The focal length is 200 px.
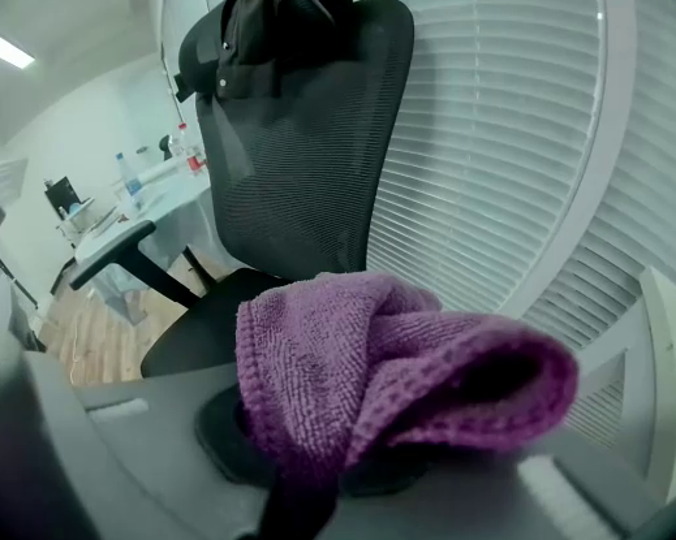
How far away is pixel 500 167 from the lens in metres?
0.208

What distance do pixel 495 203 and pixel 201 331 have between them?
2.257ft

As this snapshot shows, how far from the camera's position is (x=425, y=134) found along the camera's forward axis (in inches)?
10.30

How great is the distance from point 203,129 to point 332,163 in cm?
40.2

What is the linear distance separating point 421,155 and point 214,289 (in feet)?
2.129

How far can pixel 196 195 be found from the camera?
0.491 metres

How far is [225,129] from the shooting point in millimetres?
338

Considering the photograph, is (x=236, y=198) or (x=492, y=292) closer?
(x=492, y=292)

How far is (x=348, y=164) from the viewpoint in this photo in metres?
0.267

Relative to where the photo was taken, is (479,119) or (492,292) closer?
(479,119)

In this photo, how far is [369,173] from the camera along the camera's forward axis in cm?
25.8

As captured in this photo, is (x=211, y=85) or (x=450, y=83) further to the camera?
(x=211, y=85)

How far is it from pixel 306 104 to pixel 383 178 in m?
0.208

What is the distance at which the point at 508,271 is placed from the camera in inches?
11.05

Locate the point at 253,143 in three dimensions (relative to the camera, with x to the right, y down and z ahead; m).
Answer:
(-0.168, -0.248, 0.323)

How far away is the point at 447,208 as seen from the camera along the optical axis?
1.027ft

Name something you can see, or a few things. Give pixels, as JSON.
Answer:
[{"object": "cloth", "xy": [374, 367]}]

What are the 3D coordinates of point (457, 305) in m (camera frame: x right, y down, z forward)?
(0.276, 0.085, 0.417)
